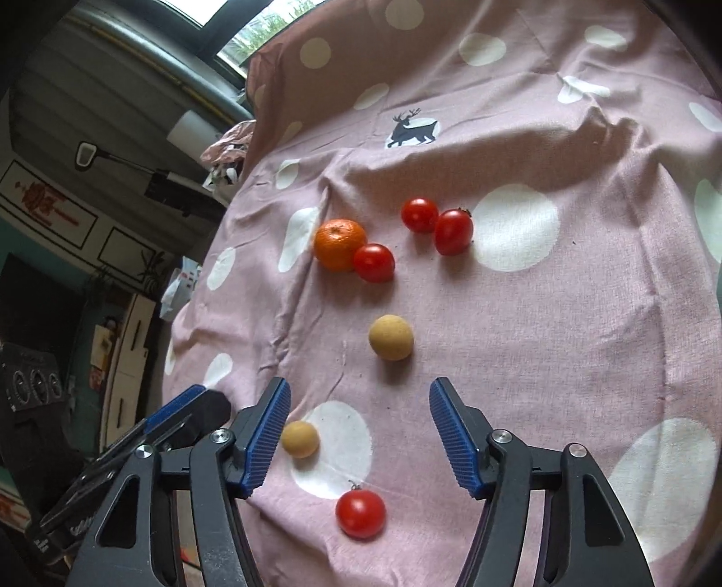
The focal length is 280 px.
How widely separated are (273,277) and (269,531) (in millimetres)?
218

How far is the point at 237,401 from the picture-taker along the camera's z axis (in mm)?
202

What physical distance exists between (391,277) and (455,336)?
0.222 ft

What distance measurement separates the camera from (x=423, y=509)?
120 millimetres

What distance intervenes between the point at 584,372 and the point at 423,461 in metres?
0.10

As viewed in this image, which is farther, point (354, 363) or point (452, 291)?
point (354, 363)

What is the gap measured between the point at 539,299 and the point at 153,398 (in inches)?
82.11

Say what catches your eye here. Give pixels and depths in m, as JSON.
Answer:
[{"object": "lone tomato", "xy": [360, 513], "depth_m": 0.117}, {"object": "orange", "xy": [340, 244], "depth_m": 0.199}, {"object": "tan fruits", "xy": [391, 337], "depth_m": 0.158}]

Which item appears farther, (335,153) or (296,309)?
(335,153)

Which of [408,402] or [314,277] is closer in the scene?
[408,402]

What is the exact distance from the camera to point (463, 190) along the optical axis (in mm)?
184

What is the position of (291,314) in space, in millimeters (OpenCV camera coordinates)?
(-53, 3, 208)

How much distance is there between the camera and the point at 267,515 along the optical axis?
0.14 metres

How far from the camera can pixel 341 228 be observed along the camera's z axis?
7.95 inches

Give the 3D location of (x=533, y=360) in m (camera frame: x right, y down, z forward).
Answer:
(0.090, 0.026, 0.123)

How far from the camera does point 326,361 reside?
20.3cm

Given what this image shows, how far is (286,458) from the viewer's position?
0.578 ft

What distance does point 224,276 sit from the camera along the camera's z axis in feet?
1.17
